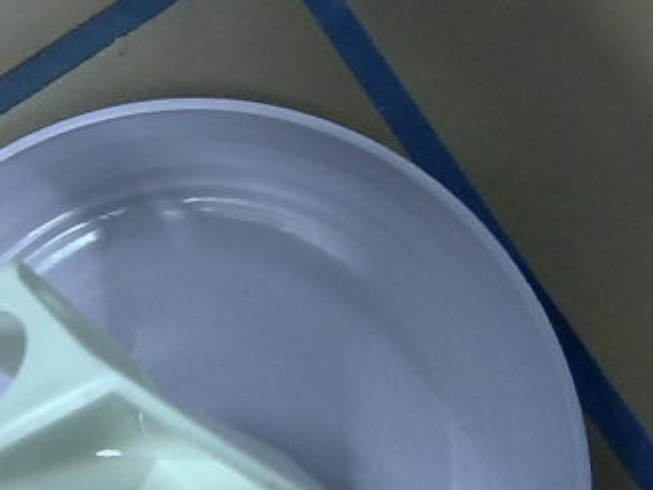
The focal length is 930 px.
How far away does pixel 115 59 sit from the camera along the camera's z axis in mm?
263

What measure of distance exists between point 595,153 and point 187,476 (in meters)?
0.142

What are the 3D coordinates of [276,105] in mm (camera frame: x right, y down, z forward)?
(-14, -39, 262)

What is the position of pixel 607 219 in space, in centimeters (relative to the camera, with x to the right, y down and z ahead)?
(7.8, -0.7, 26.0)

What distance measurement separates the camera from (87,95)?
10.31 inches

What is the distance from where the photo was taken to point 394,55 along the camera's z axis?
263 millimetres

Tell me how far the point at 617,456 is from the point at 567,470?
1.15 inches

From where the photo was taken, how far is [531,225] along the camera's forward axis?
260 mm

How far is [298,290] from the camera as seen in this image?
25.4 centimetres

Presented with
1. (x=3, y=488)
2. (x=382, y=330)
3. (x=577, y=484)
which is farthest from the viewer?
(x=382, y=330)

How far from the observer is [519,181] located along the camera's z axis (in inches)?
10.28

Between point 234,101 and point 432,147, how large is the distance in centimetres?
5.8

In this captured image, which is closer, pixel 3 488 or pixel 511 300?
pixel 3 488

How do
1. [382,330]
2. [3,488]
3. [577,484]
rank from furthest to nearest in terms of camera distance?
1. [382,330]
2. [577,484]
3. [3,488]

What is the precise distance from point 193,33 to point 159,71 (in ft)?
0.048

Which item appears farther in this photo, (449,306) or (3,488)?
(449,306)

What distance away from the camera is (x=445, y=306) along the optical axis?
247 millimetres

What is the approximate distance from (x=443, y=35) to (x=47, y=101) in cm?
11.4

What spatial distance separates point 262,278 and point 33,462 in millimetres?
88

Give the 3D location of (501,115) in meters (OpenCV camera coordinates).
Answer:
(0.049, -0.036, 0.262)

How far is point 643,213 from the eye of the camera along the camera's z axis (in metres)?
0.261

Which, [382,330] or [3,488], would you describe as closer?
[3,488]

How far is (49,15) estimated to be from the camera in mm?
263
